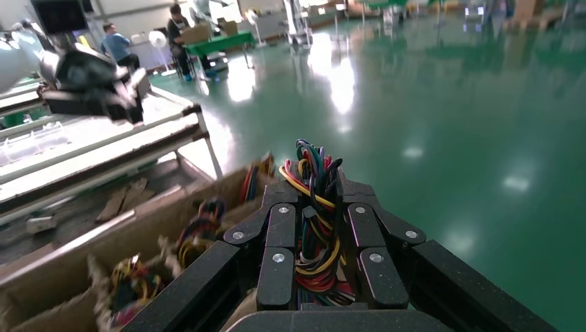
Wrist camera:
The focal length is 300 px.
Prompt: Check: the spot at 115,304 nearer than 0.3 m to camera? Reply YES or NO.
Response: NO

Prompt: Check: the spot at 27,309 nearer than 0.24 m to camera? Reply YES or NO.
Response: NO

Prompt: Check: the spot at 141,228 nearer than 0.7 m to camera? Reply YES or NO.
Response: YES

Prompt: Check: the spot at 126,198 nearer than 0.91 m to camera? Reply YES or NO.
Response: NO

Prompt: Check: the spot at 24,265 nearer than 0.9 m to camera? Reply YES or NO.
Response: NO

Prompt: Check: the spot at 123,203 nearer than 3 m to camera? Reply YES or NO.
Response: YES

